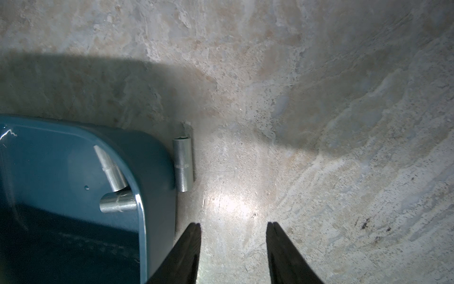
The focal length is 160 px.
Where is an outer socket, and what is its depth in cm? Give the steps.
Pixel: (182, 167)
Edge pixels: (181, 136), (185, 191)
Size in pixels = √((185 - 181)² + (191 - 136)²) = 55 px
Real size ≈ 4.7 cm
Depth = focal length × real size / size in pixels = 160 × 4.7 / 55 = 13.7 cm
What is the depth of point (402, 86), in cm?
12.2
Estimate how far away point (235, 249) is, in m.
0.168
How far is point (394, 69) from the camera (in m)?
0.121
